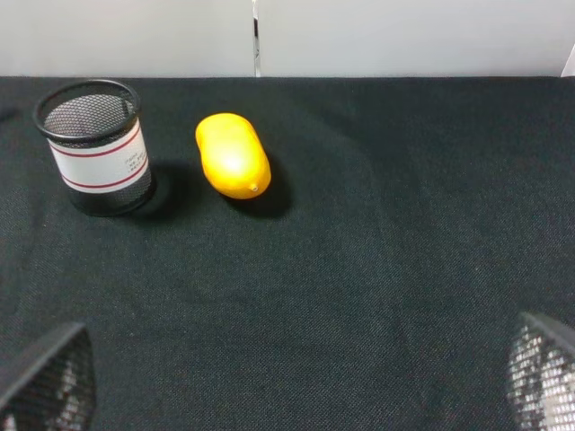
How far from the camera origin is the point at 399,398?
1.287 ft

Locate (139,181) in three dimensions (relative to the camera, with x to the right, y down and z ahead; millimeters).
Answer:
(-139, -32, 509)

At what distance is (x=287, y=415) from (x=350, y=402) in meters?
0.046

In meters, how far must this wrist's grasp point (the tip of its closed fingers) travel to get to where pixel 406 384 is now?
0.305

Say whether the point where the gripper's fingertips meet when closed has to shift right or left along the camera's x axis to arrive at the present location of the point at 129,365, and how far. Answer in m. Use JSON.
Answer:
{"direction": "left", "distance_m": 0.119}

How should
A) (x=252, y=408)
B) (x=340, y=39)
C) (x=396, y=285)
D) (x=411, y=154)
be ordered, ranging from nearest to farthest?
(x=252, y=408), (x=396, y=285), (x=411, y=154), (x=340, y=39)

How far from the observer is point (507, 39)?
2.279ft

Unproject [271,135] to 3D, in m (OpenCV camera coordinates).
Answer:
(-0.019, -0.088, 0.592)

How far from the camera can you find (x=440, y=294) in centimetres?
45.5

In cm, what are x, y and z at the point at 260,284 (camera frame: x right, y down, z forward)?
(-2.5, 5.6, 45.5)

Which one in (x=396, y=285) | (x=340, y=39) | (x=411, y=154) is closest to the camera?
(x=396, y=285)

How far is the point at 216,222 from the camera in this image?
1.647 ft

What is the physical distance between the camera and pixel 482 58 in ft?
2.331

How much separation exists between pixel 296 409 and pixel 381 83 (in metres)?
0.424

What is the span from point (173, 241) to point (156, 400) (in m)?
0.145

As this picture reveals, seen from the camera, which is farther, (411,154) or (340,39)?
(340,39)

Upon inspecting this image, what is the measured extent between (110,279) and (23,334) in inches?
2.91

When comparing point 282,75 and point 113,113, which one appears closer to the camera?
point 113,113

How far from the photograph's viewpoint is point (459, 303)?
449 mm

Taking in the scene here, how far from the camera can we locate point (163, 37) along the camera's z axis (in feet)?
2.207

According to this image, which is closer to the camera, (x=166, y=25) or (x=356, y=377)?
(x=356, y=377)

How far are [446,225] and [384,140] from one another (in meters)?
0.131

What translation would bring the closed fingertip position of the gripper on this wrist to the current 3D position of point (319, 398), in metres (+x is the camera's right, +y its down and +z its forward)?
(0.019, 0.099, 0.270)

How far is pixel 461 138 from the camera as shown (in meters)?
0.599

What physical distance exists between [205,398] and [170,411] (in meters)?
0.025

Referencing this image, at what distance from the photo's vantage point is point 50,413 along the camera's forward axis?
96 mm

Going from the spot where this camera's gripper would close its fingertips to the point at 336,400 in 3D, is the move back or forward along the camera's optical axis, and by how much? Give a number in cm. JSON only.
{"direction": "forward", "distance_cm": 26.9}
